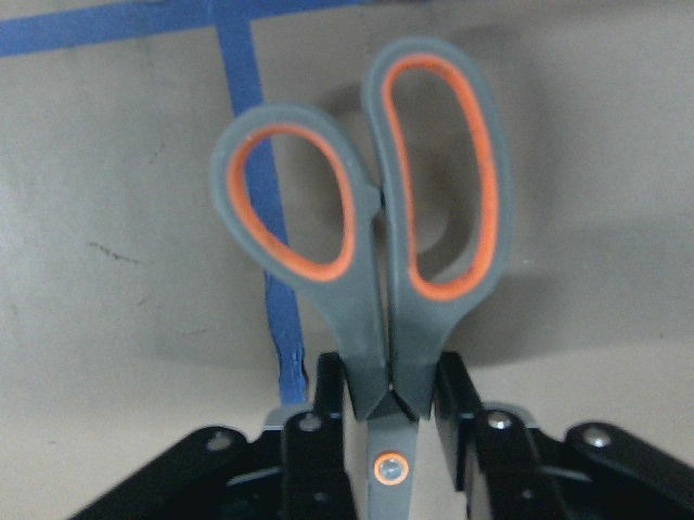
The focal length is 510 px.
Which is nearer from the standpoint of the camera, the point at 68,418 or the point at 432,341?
the point at 432,341

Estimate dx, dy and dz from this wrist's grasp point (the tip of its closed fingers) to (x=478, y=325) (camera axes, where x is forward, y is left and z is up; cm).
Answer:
(0.6, -2.9, 1.7)

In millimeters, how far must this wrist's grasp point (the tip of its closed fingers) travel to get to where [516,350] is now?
43

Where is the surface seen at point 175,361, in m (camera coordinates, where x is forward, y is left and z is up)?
(0.169, 0.060, -0.034)

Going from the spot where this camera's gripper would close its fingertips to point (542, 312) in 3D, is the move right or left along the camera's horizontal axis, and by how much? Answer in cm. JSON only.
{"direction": "right", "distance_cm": 4.9}

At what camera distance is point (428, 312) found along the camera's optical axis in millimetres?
140

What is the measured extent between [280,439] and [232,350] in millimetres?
66

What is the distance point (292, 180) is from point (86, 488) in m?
0.135

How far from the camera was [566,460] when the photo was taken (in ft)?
0.347

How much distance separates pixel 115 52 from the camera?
0.472 feet

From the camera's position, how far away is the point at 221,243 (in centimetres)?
15.8

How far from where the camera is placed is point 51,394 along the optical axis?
0.173m

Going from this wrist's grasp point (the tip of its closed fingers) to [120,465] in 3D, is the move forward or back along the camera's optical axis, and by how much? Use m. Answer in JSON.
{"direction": "forward", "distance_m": 0.020}

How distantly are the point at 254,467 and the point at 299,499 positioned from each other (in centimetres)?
2.8

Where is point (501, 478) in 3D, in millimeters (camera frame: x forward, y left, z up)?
(86, -25, -37)

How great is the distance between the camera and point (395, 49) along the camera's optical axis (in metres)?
0.134

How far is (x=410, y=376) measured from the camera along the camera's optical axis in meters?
0.144

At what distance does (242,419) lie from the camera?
175 mm

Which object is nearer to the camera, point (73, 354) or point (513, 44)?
point (513, 44)

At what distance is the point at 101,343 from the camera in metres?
0.168

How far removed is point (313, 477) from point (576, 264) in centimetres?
11.1

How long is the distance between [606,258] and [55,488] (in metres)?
0.206

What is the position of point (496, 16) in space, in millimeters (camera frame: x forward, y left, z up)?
(142, -39, 68)

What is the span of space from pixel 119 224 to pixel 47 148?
3.0cm
